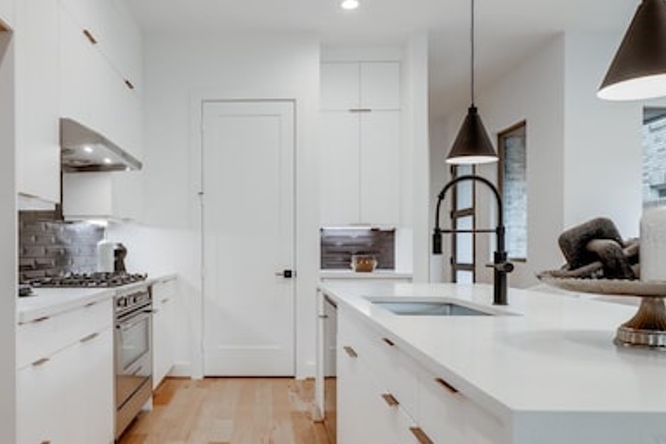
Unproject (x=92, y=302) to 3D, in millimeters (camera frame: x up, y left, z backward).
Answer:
(-363, 1088, -2228)

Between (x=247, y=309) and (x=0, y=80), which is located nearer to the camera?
(x=0, y=80)

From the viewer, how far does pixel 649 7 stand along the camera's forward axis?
1606 mm

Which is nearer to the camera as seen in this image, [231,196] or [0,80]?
[0,80]

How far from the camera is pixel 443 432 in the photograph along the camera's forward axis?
979 mm

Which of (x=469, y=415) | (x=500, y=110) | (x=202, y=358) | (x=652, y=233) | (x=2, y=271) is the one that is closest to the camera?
(x=469, y=415)

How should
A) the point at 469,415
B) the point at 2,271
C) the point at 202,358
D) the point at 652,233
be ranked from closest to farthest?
the point at 469,415
the point at 652,233
the point at 2,271
the point at 202,358

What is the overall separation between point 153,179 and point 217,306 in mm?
1242

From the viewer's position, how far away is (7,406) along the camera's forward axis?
1475 millimetres

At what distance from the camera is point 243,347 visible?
14.6ft

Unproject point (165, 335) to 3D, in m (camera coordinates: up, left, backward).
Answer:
(-0.90, 1.33, -3.97)

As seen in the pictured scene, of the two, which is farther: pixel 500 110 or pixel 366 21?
pixel 500 110

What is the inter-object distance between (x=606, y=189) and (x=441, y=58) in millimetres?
2029

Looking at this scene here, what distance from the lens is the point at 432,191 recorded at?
901 centimetres

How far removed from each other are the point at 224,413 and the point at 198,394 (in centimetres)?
54

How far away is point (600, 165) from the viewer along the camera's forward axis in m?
5.07

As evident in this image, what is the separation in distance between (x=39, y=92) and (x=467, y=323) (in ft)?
6.75

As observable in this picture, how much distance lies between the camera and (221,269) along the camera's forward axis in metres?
4.48

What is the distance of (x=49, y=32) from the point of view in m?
2.44

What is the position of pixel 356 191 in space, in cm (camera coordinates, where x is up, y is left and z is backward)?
(27, -18, -491)

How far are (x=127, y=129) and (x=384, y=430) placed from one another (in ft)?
10.6

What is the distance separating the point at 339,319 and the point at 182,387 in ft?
7.23

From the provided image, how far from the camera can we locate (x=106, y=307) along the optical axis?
7.98 ft
